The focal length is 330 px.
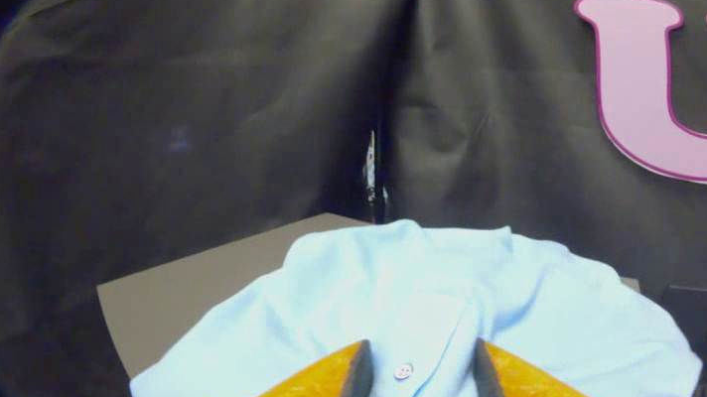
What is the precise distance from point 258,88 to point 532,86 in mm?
359

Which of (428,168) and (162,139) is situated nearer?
(162,139)

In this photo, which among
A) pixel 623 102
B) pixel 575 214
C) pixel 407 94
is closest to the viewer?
pixel 623 102

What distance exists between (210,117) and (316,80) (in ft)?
0.444

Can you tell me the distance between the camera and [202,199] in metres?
0.340

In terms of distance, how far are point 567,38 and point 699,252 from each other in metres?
0.398

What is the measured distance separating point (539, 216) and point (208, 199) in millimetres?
455

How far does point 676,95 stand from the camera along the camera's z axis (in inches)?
9.05

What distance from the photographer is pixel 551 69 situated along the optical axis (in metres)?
0.355

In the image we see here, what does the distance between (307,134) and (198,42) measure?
0.627 ft

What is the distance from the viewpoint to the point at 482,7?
0.381 metres

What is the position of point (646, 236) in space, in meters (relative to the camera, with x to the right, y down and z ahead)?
(0.398, 0.055, 0.311)

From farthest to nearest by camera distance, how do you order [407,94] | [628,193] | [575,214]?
[407,94], [575,214], [628,193]

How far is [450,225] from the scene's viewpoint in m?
0.507

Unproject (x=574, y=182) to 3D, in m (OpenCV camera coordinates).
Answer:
(0.306, -0.032, 0.381)

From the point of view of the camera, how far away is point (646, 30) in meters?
0.226

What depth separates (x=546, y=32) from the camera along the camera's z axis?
34.0cm

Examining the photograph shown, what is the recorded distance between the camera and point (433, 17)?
1.374ft

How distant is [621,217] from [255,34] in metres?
0.540

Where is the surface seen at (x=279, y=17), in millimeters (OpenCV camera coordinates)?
(-101, -239, 318)

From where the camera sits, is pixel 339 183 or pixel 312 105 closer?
pixel 312 105

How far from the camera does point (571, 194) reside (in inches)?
15.30

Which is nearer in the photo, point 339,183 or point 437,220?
point 339,183
